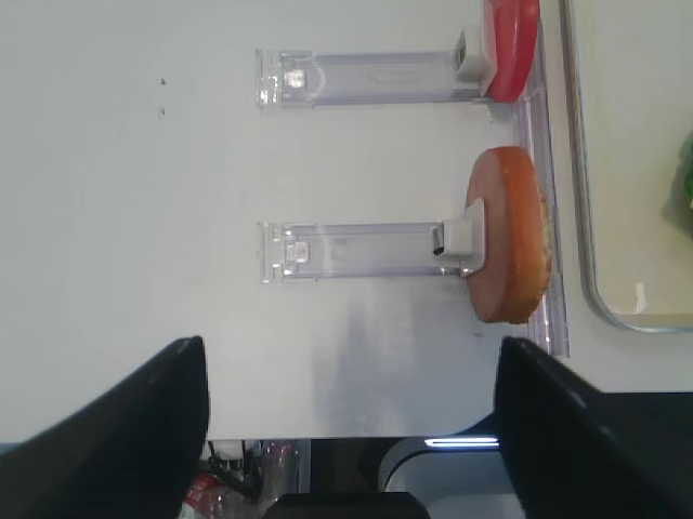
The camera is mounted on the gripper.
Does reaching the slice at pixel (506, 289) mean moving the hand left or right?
right
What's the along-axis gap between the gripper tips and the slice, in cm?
11.7
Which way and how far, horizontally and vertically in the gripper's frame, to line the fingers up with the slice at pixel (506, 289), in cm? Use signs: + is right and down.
[7.4, 4.3]
